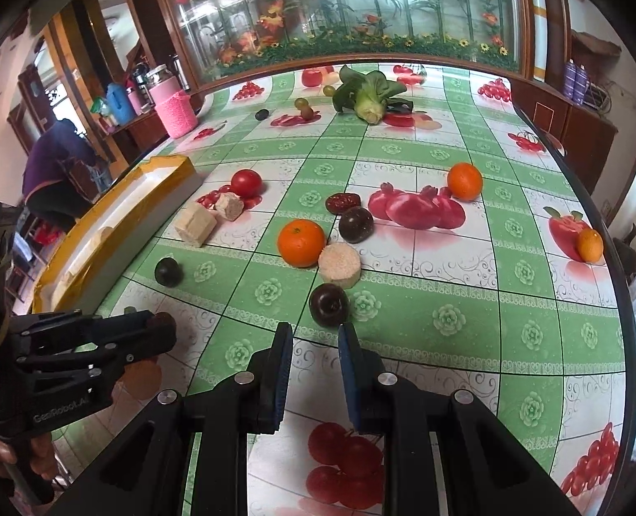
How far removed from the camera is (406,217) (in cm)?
20.3

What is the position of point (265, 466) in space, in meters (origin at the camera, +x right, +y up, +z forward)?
(-0.029, -0.118, 0.106)

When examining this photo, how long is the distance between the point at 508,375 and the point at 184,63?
1742mm

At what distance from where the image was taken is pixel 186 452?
5.3 centimetres

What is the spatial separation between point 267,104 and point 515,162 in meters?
0.482

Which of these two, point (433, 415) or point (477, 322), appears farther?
point (477, 322)

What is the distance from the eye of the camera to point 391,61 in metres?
0.831

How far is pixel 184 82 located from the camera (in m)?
1.188

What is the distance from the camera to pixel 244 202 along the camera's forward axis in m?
0.251

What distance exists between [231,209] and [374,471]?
0.234 metres

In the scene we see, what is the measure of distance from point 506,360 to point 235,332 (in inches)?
7.11

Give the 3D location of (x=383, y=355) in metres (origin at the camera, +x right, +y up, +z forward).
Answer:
(0.039, -0.057, 0.138)

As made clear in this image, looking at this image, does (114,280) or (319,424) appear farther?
(114,280)

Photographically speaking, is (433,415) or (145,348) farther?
(145,348)

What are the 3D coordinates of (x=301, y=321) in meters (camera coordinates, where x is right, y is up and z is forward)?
(-0.011, -0.041, 0.162)

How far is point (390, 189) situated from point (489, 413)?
0.207m

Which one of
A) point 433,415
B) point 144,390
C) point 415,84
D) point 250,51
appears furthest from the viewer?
point 250,51

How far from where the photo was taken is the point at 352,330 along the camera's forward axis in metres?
0.108

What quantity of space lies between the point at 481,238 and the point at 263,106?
1.615 feet

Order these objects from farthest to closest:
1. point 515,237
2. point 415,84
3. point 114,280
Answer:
point 415,84 > point 114,280 > point 515,237

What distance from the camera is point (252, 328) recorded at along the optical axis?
16.4 centimetres

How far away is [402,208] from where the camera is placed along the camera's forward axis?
0.210m

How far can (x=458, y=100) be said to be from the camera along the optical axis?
0.361 meters
